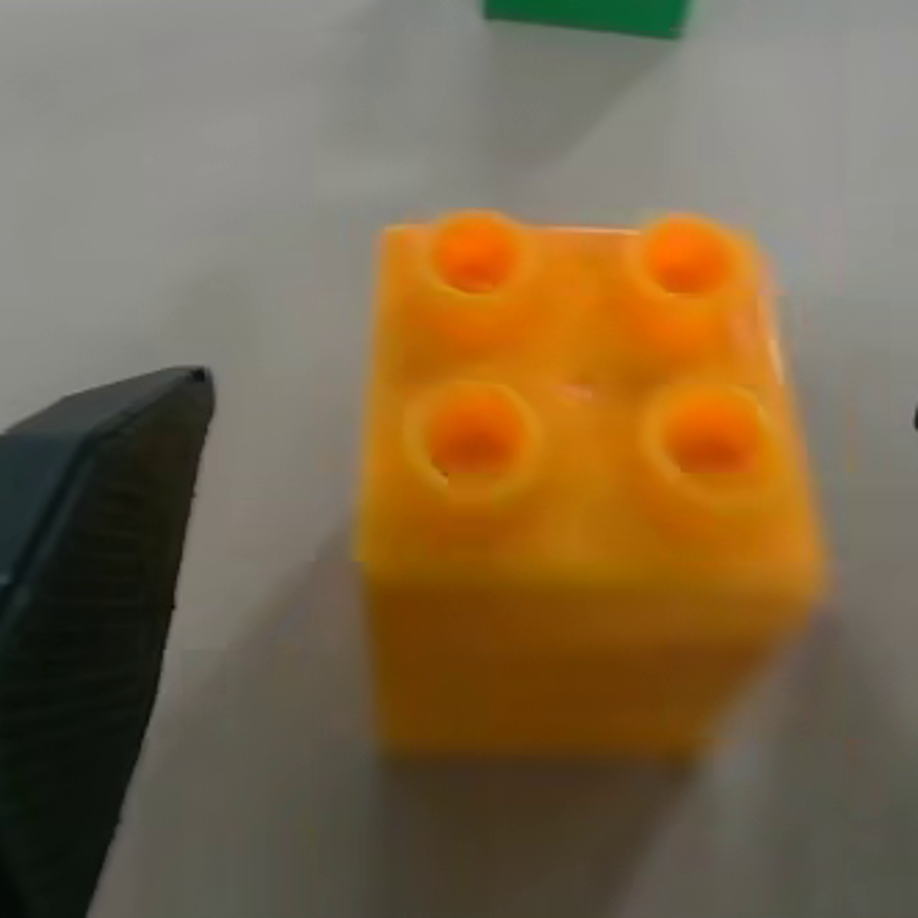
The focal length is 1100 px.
[request] Figure out the length of the orange-yellow cube. (in metres) Format: JSON
[reply] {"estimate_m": 0.049}
[request] How far is the orange-yellow cube from where the picture was taken? (in metres) Format: JSON
[reply] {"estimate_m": 0.082}
[request] Let's figure out how wide the orange-yellow cube is. (in metres) Format: JSON
[reply] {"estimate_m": 0.034}
